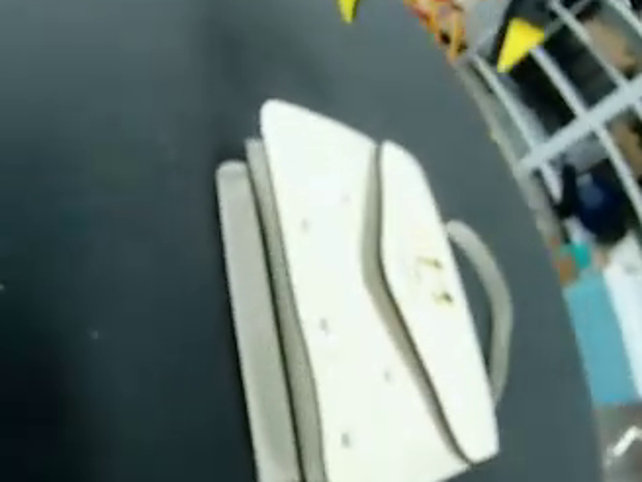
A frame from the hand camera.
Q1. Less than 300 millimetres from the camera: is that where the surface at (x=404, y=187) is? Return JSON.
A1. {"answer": true}

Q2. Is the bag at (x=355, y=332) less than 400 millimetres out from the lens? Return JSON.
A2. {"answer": true}

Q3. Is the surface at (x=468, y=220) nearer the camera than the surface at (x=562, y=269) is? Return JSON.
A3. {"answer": true}

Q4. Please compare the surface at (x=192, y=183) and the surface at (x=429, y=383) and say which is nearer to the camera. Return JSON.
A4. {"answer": "surface at (x=429, y=383)"}

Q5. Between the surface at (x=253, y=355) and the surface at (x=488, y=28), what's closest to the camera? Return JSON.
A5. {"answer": "surface at (x=253, y=355)"}

